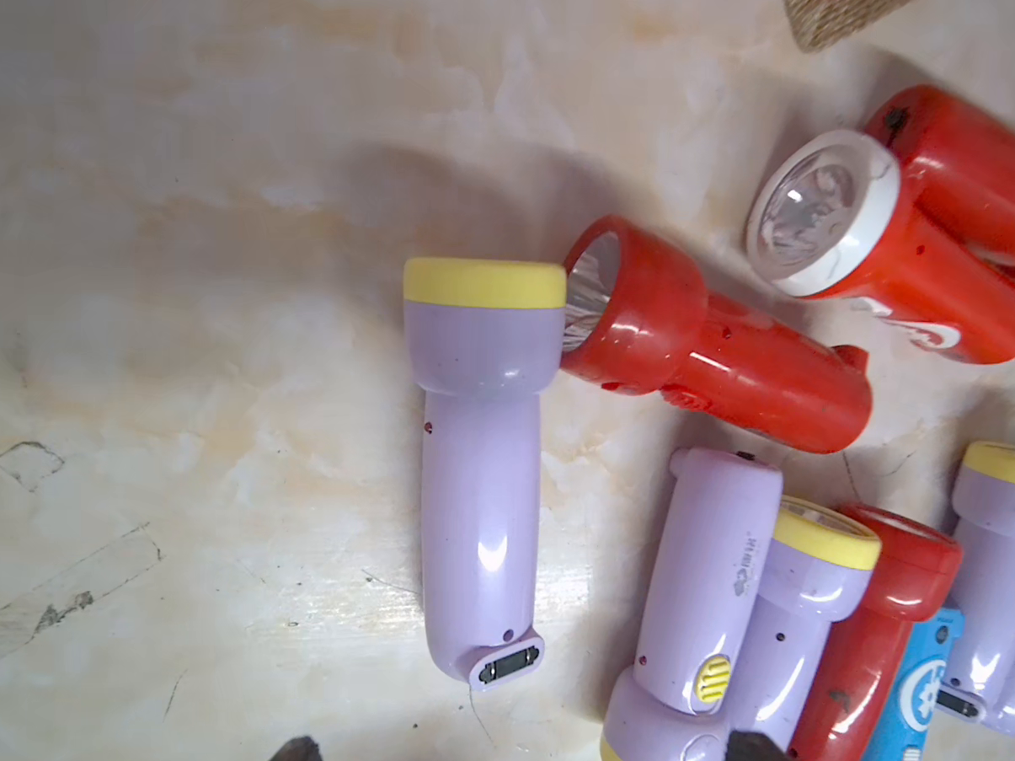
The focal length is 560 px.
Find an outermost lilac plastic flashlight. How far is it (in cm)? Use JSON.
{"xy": [481, 309], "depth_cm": 14.3}
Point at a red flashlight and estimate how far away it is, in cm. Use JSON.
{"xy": [660, 337], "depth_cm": 15.9}
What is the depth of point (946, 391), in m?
0.264
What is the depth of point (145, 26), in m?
0.141
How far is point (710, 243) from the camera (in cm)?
20.7
